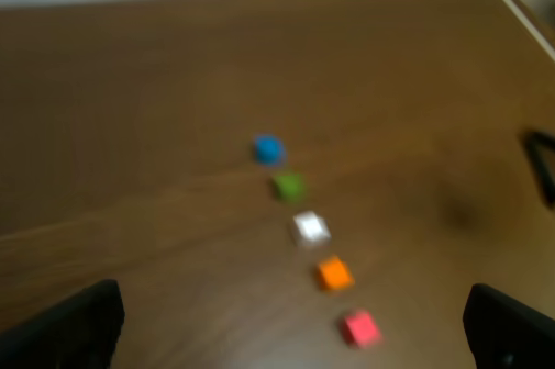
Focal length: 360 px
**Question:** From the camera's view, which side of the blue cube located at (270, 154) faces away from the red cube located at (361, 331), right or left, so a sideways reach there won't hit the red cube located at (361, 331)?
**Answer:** Left.

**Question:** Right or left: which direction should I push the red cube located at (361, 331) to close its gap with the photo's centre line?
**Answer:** Left.

